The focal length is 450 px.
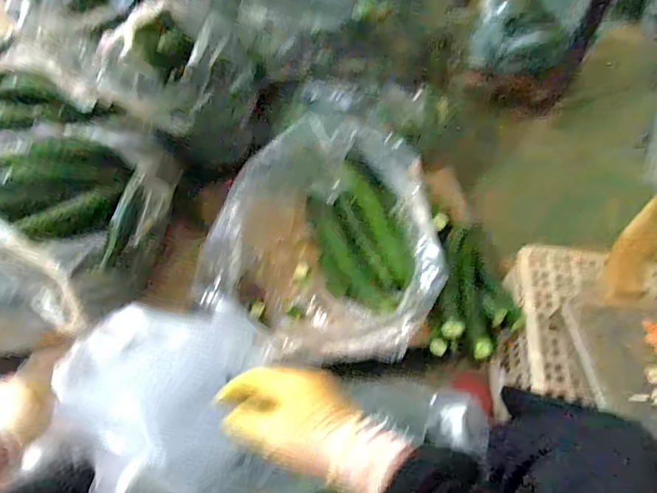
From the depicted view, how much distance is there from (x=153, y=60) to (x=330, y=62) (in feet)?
1.15

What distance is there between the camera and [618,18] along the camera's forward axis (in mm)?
1725

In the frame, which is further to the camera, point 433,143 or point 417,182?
point 433,143

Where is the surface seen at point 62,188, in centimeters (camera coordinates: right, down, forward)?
(-39.9, -8.7, 66.8)

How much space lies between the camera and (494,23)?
4.627 feet

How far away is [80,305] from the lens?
641mm

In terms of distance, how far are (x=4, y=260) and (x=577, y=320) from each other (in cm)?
82.9

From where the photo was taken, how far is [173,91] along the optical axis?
0.75 metres

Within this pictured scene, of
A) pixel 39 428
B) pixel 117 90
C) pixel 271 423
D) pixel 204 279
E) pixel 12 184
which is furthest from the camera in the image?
pixel 204 279

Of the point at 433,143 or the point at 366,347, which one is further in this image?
the point at 433,143

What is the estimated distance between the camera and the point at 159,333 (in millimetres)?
713

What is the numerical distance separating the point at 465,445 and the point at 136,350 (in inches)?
19.61

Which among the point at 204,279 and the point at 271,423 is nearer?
the point at 271,423

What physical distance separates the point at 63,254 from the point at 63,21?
0.44 metres

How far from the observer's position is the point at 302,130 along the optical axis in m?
0.84

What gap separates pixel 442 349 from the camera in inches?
28.74

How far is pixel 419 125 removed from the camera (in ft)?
3.11

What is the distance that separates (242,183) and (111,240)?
25.0cm

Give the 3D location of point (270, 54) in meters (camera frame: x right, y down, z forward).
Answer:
(-0.114, -0.379, 0.878)

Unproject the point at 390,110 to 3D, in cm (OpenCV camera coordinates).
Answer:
(12.8, -28.3, 92.8)

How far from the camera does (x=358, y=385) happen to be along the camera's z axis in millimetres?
728

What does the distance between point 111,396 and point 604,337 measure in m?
0.72

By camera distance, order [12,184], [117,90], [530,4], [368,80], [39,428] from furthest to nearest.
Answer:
[530,4], [368,80], [117,90], [12,184], [39,428]
